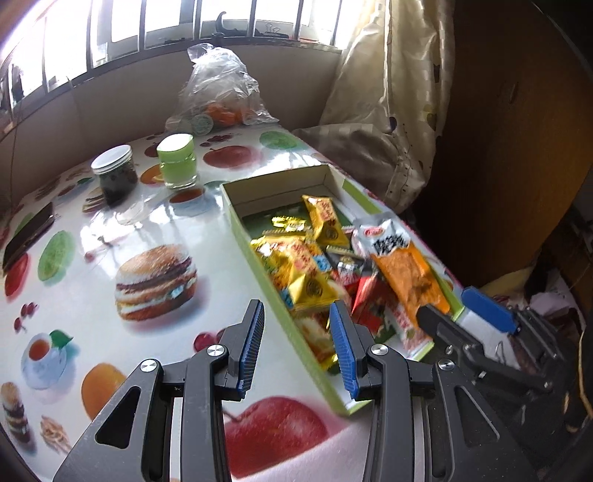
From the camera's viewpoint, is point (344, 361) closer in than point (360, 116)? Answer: yep
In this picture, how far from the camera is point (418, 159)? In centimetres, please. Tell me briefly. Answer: 52.7 centimeters from the camera.
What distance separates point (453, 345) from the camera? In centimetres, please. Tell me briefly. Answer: About 9.5 centimeters.
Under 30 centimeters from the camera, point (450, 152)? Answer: nope
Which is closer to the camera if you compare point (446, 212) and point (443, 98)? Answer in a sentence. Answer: It's point (443, 98).
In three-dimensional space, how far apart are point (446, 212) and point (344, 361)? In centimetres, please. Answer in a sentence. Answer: That's roughly 90.7 centimeters.
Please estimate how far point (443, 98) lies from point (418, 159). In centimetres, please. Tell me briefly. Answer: Somewhere around 20.2 centimeters.
